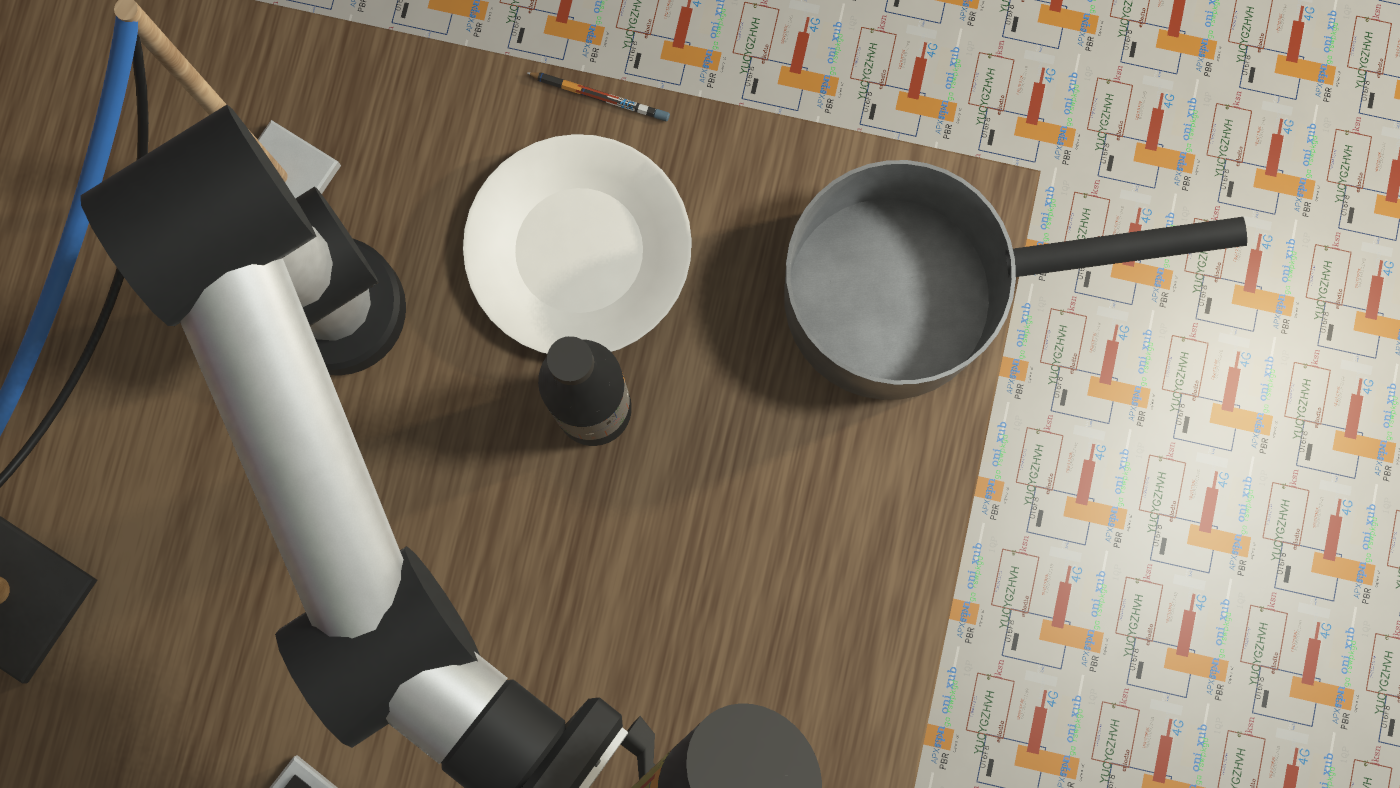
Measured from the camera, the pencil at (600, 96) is 1.39 m away.
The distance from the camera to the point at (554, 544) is 1.34 m.
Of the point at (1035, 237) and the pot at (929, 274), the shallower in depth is the pot at (929, 274).
